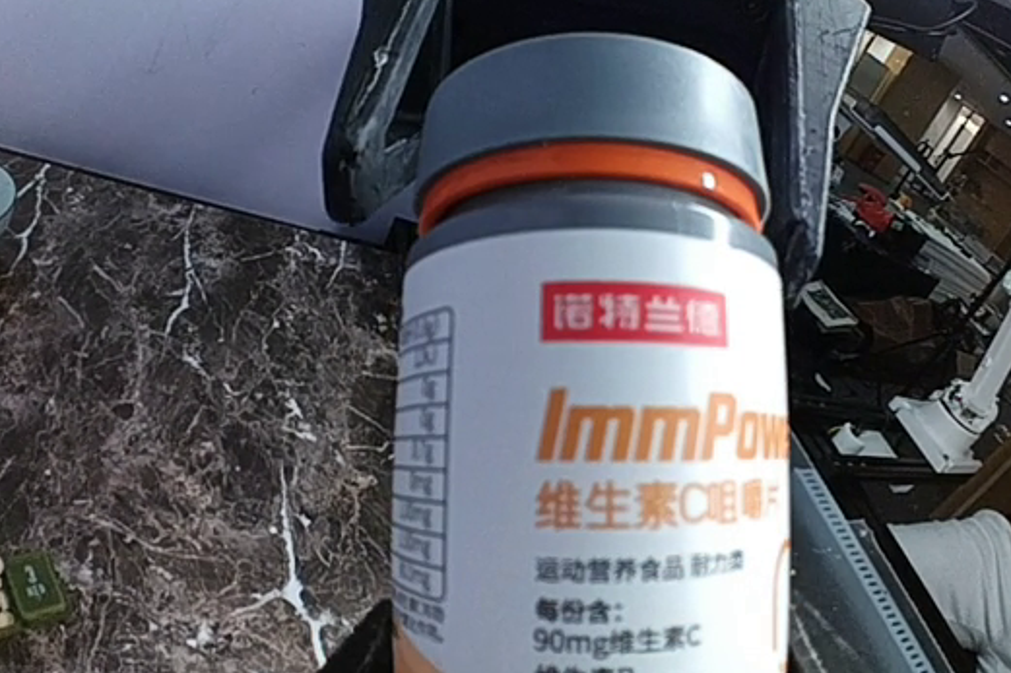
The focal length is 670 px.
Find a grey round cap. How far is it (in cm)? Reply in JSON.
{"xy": [561, 88], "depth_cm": 7.4}
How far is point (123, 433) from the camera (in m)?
0.377
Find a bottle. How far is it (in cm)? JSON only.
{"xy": [592, 476], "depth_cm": 6.3}
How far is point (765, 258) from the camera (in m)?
0.077
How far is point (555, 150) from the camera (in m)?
0.072
